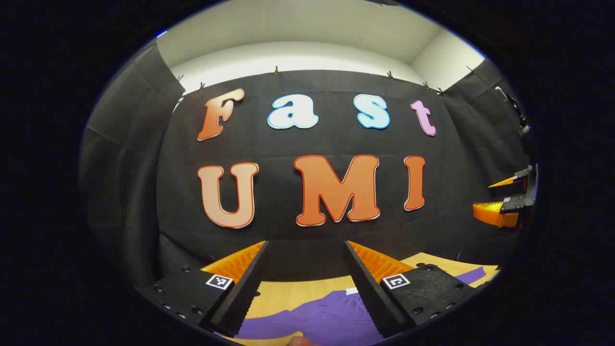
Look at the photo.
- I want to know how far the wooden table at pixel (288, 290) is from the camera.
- Around 0.554 meters.
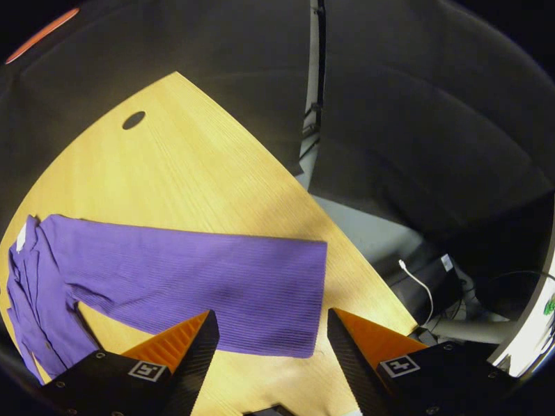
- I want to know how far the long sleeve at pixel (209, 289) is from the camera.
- Around 0.205 meters.
